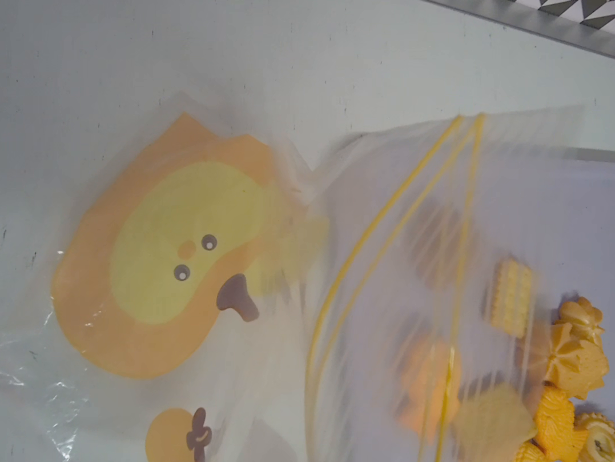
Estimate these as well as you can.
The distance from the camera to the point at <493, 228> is 30 cm.
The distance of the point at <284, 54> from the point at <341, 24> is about 5 cm.
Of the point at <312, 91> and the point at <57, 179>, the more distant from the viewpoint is the point at <312, 91>.
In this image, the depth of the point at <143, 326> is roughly 20 cm.
